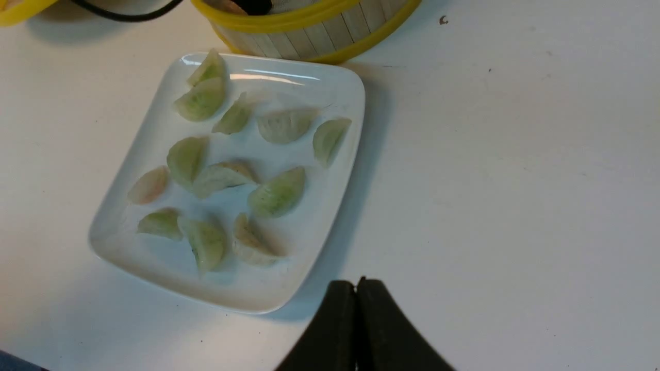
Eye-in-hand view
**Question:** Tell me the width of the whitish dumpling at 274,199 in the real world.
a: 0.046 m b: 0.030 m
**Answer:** b

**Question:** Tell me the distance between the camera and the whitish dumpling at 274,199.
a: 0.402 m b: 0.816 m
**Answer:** a

